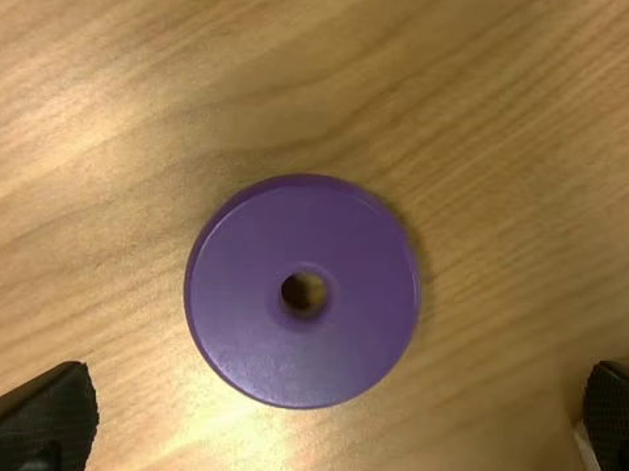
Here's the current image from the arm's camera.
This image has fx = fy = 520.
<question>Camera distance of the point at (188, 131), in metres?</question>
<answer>about 0.175 metres</answer>
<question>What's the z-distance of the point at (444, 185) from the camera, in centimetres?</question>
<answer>about 17.9 centimetres</answer>
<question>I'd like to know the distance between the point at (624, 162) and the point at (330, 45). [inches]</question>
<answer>about 4.4 inches</answer>
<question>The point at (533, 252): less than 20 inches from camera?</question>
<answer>yes</answer>
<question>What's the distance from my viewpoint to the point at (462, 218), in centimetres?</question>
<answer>about 18.0 centimetres</answer>
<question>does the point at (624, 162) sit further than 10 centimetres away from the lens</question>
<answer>yes</answer>
